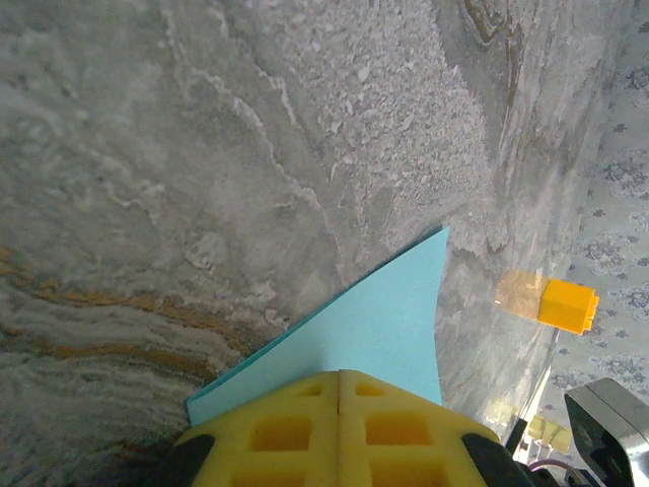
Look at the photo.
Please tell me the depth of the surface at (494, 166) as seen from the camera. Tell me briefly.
Maybe 6.5 inches.
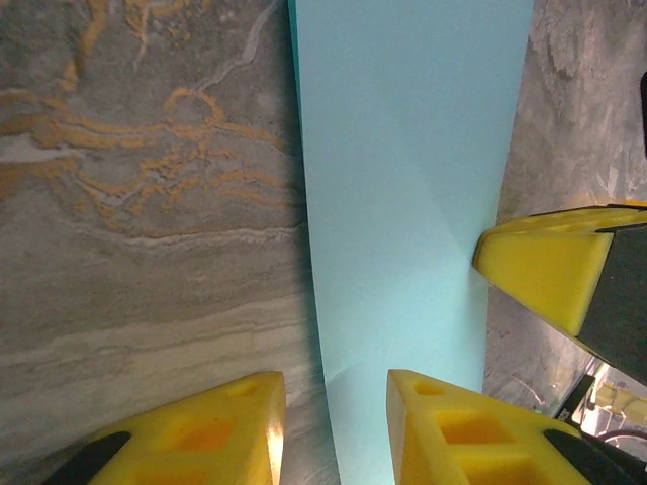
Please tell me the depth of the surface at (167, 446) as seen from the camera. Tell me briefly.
Maybe 2.5 inches.
